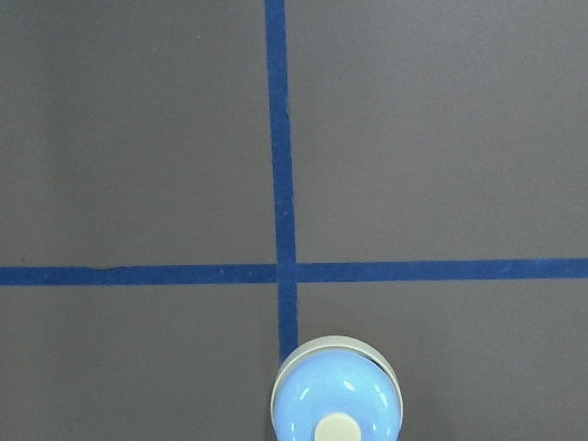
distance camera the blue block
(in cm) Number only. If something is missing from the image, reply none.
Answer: none
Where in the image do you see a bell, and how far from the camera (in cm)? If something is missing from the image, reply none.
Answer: x=335, y=417, 22.0cm
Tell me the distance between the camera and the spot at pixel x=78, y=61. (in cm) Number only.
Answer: 26.3
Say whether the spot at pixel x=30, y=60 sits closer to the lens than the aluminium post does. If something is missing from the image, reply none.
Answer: none
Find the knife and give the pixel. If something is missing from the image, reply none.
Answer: none
